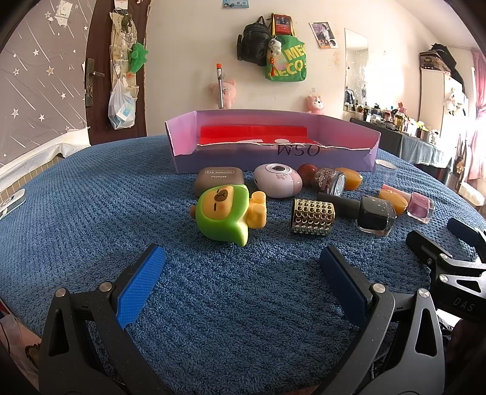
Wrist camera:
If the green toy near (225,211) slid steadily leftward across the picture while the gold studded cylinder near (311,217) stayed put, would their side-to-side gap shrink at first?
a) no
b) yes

a) no

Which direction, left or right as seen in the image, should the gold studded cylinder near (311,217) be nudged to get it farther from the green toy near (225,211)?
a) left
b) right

b) right

